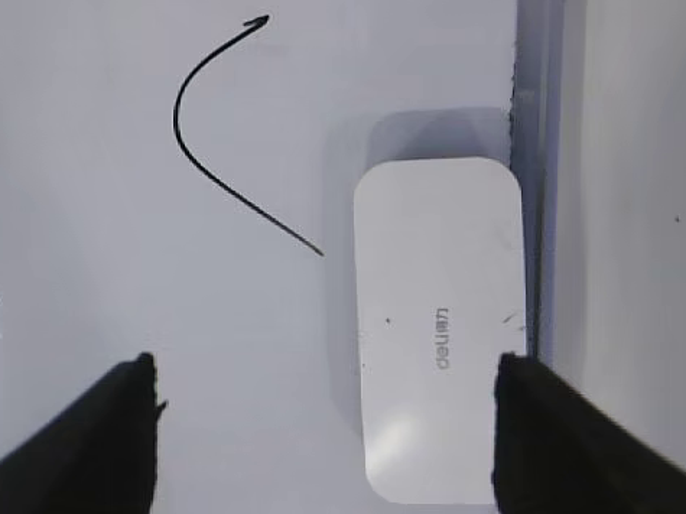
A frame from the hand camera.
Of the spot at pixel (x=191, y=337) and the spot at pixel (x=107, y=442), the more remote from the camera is the spot at pixel (x=191, y=337).
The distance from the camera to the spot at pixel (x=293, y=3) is 0.28 m.
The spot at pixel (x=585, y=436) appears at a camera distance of 0.09 m.
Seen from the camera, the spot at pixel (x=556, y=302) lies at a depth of 0.30 m.
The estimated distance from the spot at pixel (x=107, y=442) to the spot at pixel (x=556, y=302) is 0.23 m.
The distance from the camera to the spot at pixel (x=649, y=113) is 0.28 m.
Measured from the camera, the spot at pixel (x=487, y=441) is 0.26 m away.
